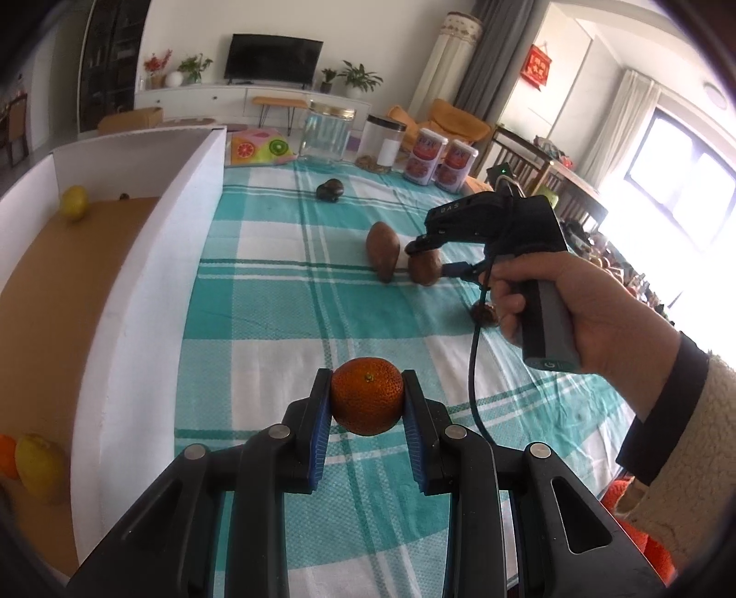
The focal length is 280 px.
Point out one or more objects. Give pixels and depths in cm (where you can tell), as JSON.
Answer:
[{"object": "lemon", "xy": [75, 203]}, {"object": "dark fruit", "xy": [330, 190], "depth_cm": 39.2}, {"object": "fruit-print box", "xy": [260, 147], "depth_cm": 41.9}, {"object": "white box", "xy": [138, 295], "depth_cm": 10.7}, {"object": "orange", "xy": [7, 456]}]

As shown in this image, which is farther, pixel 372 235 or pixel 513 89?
pixel 513 89

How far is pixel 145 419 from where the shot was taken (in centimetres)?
10.6

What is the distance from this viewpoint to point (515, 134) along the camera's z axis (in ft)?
5.865

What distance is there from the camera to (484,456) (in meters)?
0.064

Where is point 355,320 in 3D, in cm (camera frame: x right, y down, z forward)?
(-0.8, 1.5, 26.7)

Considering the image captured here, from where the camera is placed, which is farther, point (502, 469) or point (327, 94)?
point (327, 94)

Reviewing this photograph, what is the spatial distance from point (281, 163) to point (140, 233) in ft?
1.266

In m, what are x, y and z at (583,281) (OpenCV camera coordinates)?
(0.144, -0.015, 0.145)

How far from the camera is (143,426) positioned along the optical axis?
10.2 centimetres

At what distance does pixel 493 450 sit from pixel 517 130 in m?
2.959

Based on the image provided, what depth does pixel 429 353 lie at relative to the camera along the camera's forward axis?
266mm

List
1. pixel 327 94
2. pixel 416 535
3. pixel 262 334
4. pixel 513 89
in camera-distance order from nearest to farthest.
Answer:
pixel 416 535
pixel 262 334
pixel 513 89
pixel 327 94

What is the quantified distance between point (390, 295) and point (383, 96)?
2.932 m

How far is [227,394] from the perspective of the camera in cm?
18.2

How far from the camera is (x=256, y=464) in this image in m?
0.062

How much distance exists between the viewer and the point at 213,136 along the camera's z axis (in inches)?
9.78

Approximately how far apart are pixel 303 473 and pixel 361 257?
289mm
